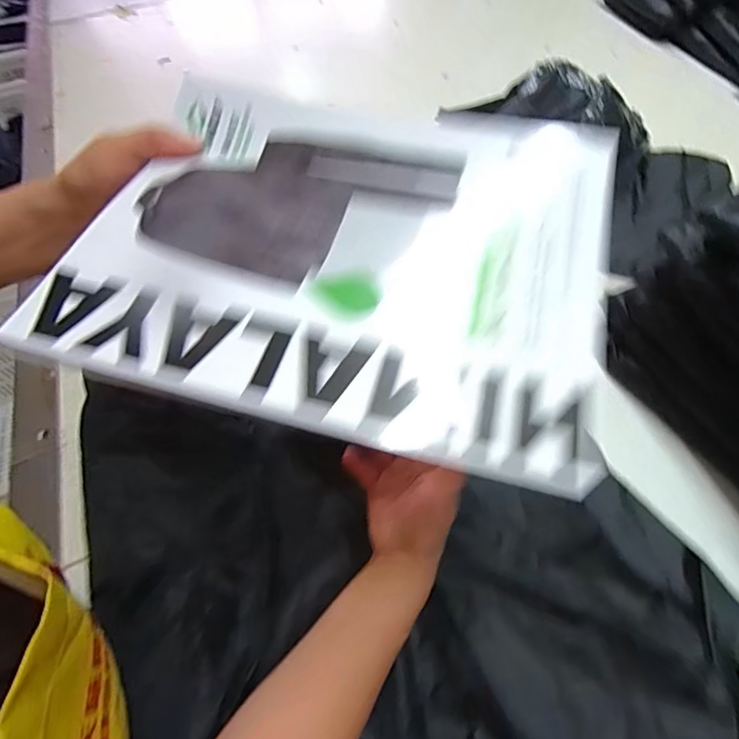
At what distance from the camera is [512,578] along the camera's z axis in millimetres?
403

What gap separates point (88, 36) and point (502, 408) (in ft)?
4.350

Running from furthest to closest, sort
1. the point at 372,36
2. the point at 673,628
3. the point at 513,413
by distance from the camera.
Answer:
the point at 372,36, the point at 673,628, the point at 513,413

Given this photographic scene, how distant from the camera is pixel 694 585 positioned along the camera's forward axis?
371mm

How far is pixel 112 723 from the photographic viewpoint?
0.866 feet

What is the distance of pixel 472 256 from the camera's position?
26.4 centimetres

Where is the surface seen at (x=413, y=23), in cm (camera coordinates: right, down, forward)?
(10.2, -80.1, 103.0)

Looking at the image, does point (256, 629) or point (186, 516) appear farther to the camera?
point (186, 516)

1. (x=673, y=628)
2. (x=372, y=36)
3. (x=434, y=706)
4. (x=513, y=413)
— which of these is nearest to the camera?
(x=513, y=413)

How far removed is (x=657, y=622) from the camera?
359 mm

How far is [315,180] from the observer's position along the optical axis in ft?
0.979

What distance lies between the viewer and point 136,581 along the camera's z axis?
1.397 feet

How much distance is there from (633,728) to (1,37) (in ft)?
9.194

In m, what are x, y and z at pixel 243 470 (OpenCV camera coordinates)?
(-0.121, 0.095, 0.485)

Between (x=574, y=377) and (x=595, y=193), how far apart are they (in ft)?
0.397

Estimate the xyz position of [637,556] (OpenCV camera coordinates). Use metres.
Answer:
(0.211, 0.145, 0.379)

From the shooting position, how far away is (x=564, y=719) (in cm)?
36.3

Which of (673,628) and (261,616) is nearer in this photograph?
(673,628)

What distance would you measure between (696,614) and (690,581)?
2.3 cm

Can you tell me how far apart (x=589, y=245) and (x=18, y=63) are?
2420mm

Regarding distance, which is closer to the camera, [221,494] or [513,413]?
[513,413]

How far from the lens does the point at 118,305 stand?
0.252m

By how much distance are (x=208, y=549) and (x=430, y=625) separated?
0.663 ft
